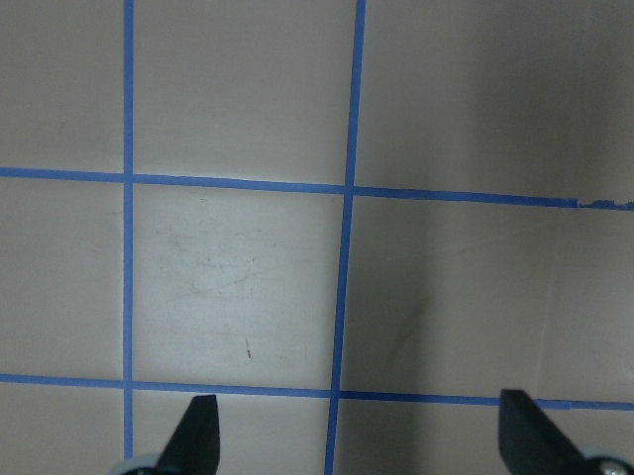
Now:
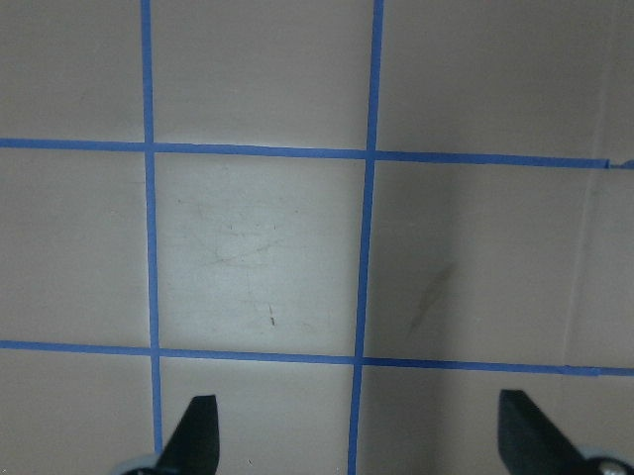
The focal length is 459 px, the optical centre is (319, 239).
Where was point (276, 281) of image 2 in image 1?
[253, 313]
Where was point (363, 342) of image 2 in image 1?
[339, 376]
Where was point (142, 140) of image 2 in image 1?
[120, 171]
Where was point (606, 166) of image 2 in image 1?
[575, 206]
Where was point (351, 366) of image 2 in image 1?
[327, 400]
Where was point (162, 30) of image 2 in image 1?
[145, 63]
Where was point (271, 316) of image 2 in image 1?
[248, 348]
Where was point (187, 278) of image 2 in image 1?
[163, 310]
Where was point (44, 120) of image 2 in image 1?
[20, 148]
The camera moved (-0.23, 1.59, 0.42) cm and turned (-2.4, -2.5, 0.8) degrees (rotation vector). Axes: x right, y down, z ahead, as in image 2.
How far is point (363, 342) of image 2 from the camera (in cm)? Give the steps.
Match in image 1: (339, 376)
Lens distortion: small
Corrected for the turn = (339, 376) rotated by (2.4, 2.5, -0.8) degrees = (361, 355)
Parallax in y = 355 - 342 = 13 px
Pixels from centre = 355 - 239 = 116 px
Depth = (focal length * move down - pixels from centre * move ahead) / parallax = (459 * 1.59 - 116 * 0.42) / 13 = (729.81 - 48.72) / 13 = 681.09 / 13 = 52.4 cm
